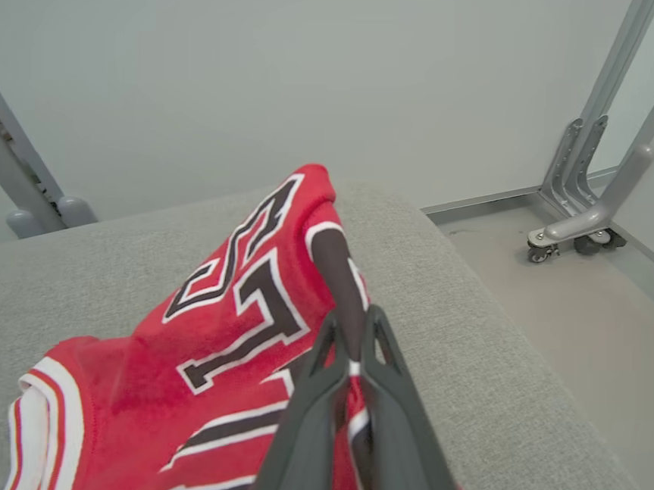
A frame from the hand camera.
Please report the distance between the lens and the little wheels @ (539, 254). approximately 0.76 metres
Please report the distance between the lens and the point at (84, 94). approximately 0.52 metres
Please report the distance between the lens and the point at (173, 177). approximately 0.62 metres
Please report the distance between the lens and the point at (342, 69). approximately 0.59 metres
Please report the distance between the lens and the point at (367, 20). approximately 0.55 metres
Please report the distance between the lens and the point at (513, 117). approximately 0.73 metres
